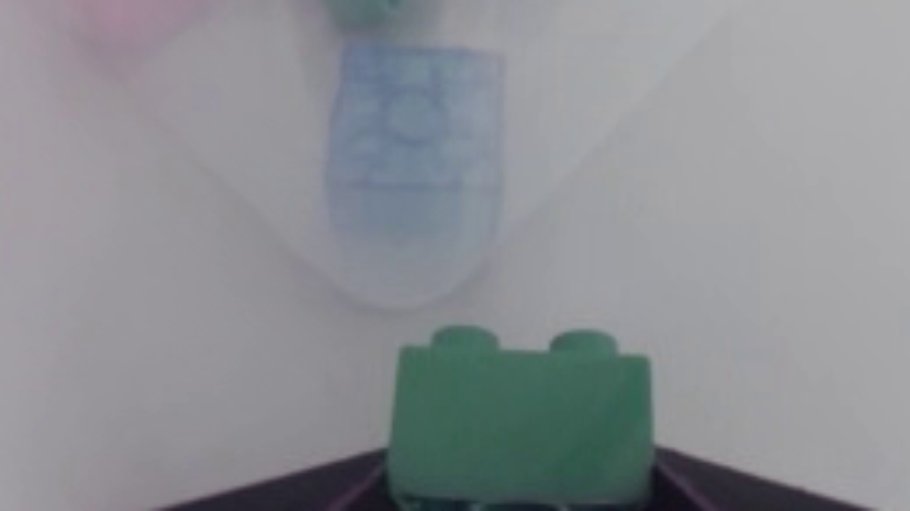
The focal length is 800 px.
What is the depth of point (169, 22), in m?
0.18
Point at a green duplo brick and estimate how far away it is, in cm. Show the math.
Position in the image: (523, 418)
Edges: (393, 433), (652, 433)
Span in the image = 652 − 393 = 259 px
True span ≈ 3.1 cm
Depth = focal length × true span ÷ span in the image = 800 × 3.1 ÷ 259 = 9.6 cm
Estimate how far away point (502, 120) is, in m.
0.17
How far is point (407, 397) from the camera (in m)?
0.09
